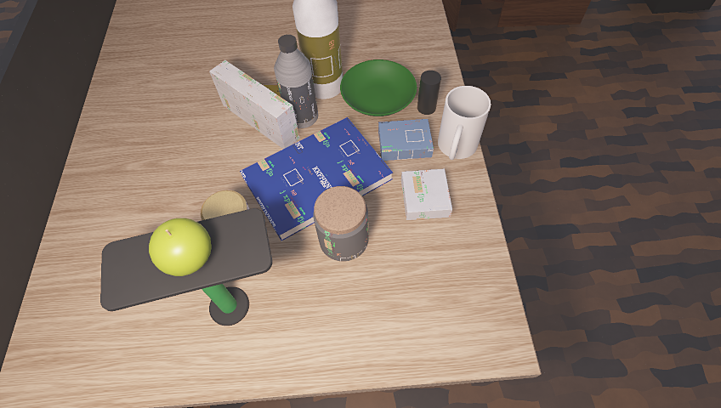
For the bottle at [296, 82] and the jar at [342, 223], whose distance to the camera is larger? the bottle
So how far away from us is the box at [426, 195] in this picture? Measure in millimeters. 759 millimetres
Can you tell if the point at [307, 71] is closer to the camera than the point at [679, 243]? yes
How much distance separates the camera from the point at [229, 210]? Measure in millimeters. 644 millimetres
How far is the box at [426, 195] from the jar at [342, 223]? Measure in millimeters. 183 millimetres
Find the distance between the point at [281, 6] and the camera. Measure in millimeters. 1064 millimetres
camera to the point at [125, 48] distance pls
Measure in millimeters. 1004 millimetres
